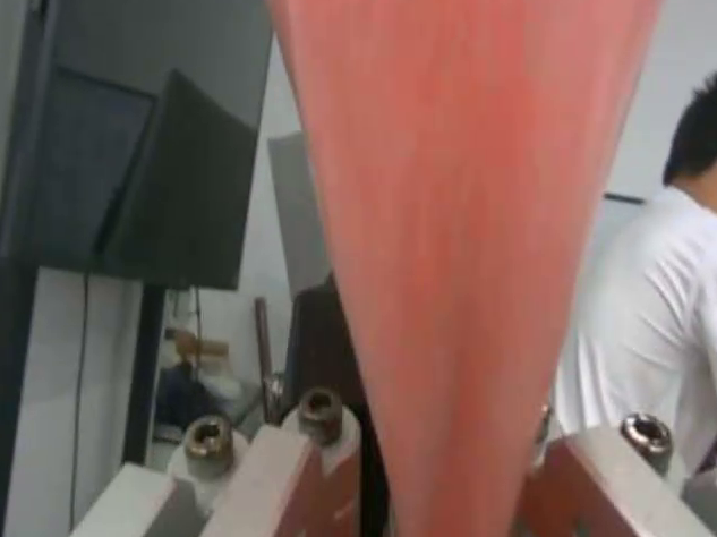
Q1. Point x=138, y=366 or point x=258, y=244, farther from camera?
A1. point x=258, y=244

Q2. Point x=239, y=84 or point x=85, y=85, farther from camera?
A2. point x=239, y=84

Q3. Point x=248, y=349 or point x=204, y=270, farther from camera?
A3. point x=248, y=349

Q4. Depth to point x=2, y=439, please. Answer in cm.
A4. 67.2 centimeters

Q5. Estimate the distance that separates point x=2, y=439 and point x=248, y=349. Answer in cm.
A5. 167.8 centimeters

